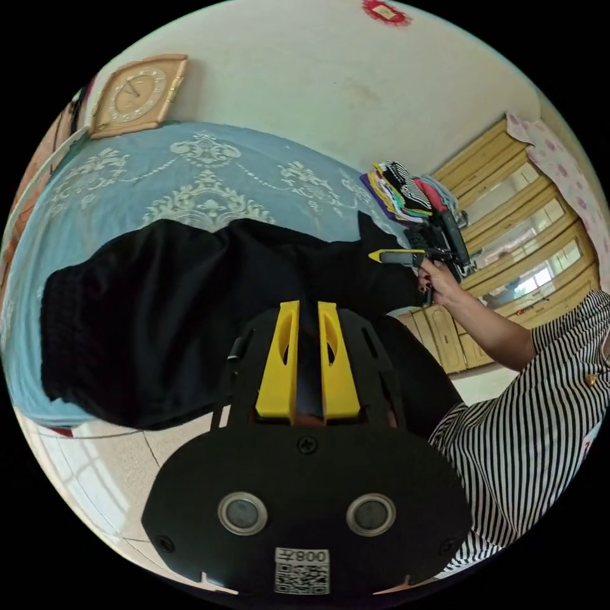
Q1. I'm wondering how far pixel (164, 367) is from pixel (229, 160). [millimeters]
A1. Somewhere around 618 millimeters.

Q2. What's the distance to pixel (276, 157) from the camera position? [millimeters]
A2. 566 millimeters.

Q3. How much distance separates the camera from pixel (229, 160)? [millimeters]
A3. I'd say 426 millimeters.

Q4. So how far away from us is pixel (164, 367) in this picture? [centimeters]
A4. It's roughly 16.4 centimeters from the lens.

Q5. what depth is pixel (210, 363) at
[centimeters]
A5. 20.2 centimeters or so.

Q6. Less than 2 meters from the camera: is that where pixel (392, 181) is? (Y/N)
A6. Y.

